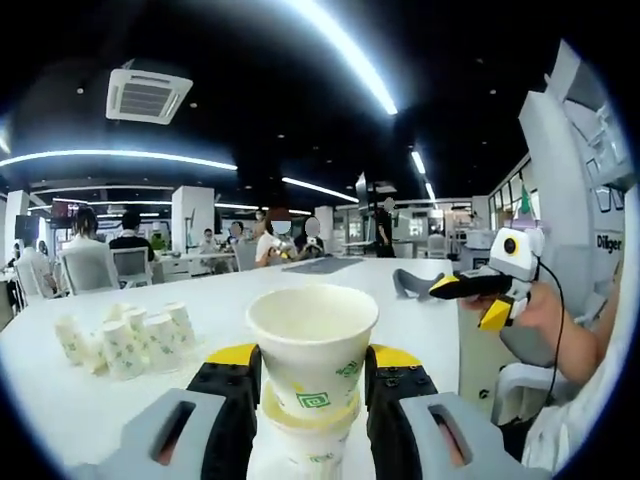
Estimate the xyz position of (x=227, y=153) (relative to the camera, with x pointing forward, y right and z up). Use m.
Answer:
(3.415, -1.689, 1.814)

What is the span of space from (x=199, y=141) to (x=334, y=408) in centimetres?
381.3

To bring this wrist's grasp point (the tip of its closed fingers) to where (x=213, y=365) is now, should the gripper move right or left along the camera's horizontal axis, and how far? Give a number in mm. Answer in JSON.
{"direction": "left", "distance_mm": 46}

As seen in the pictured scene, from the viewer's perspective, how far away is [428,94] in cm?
181.9

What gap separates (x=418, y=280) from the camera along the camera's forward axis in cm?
63.4

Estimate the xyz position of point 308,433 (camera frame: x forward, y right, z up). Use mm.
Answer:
(93, -6, -110)

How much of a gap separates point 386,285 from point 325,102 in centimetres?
250.0

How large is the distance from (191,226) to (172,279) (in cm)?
186.7

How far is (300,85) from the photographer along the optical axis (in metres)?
1.871

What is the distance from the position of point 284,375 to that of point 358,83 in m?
2.671

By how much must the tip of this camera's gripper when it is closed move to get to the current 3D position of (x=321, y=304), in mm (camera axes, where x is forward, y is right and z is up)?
(10, 5, 16)

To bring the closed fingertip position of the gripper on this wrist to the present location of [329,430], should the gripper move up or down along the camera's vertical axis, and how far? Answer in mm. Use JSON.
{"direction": "down", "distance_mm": 60}

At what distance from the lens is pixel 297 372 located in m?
0.086

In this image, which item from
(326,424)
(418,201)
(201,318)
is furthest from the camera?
(418,201)

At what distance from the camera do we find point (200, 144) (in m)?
2.859

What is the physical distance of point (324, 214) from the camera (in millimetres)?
5752

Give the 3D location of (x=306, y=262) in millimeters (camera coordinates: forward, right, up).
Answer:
(1569, -85, -88)

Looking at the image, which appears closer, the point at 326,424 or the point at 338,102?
the point at 326,424

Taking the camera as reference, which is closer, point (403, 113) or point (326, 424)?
point (326, 424)

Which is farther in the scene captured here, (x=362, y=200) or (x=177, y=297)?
(x=362, y=200)

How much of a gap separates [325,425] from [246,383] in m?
0.066

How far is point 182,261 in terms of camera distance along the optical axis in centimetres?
242.3

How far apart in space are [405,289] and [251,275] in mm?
814

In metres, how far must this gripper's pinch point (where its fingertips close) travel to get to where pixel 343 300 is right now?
0.027

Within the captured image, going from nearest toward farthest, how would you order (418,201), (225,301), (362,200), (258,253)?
(225,301)
(258,253)
(362,200)
(418,201)

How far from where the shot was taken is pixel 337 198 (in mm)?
5836

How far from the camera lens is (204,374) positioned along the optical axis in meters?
0.072
